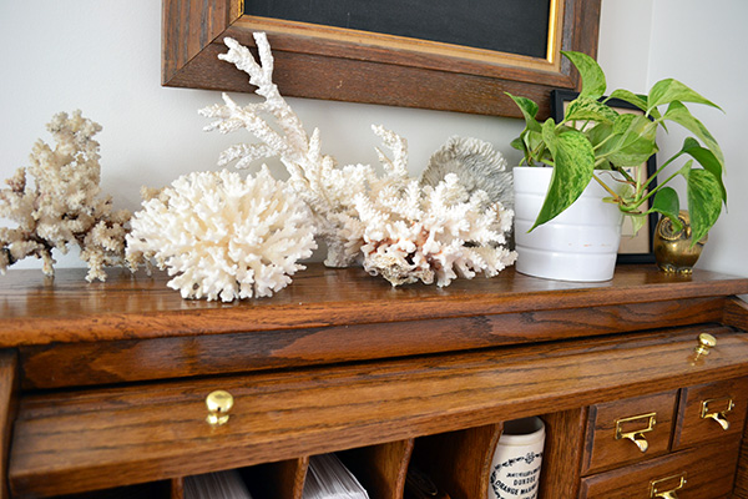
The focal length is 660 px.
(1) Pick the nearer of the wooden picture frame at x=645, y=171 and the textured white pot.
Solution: the textured white pot
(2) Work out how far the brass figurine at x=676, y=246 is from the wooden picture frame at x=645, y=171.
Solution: about 17.4 centimeters
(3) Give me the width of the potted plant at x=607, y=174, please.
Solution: about 28.1 centimeters
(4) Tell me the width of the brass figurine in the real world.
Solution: about 7.5 centimeters
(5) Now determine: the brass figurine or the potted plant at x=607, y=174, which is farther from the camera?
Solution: the brass figurine
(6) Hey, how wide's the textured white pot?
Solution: about 16.0 centimeters
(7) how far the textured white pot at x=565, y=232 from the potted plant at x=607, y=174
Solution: about 8.7 centimeters
